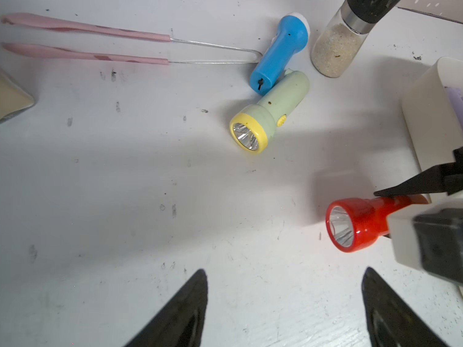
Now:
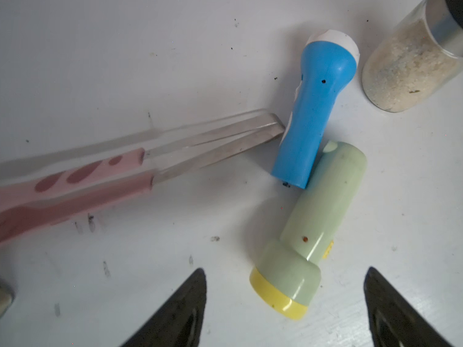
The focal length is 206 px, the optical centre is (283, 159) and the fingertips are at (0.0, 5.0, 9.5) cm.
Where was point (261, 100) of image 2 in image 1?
[248, 46]
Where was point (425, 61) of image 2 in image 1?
[342, 39]
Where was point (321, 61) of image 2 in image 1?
[289, 25]
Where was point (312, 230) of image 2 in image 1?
[274, 100]
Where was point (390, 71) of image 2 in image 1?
[325, 42]
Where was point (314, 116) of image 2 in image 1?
[282, 50]
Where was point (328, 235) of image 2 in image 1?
[283, 108]
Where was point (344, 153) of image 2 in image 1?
[297, 73]
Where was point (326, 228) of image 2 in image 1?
[282, 103]
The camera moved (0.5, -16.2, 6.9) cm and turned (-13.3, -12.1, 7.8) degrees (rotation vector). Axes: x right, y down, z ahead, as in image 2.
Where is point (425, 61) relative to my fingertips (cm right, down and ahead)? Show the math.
Match in image 1: (342, 39)
Lens distortion: small, but non-square pixels can throw off triangulation
Estimated depth ≈ 14.0 cm
Right of the camera ≈ 9.6 cm
Down from the camera ≈ -6.3 cm
Offset = (right, down, depth) − fingertips = (9.6, -6.3, 14.0) − (0.0, 5.0, 9.5) = (9.6, -11.3, 4.5) cm
Would the fingertips close on that exact spot? no
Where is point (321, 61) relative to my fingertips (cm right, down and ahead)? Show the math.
Match in image 1: (289, 25)
Lens distortion: small, but non-square pixels can throw off triangulation
Estimated depth ≈ 15.7 cm
Right of the camera ≈ 2.9 cm
Down from the camera ≈ -7.0 cm
Offset = (right, down, depth) − fingertips = (2.9, -7.0, 15.7) − (0.0, 5.0, 9.5) = (2.9, -12.0, 6.2) cm
Would the fingertips close on that exact spot? no
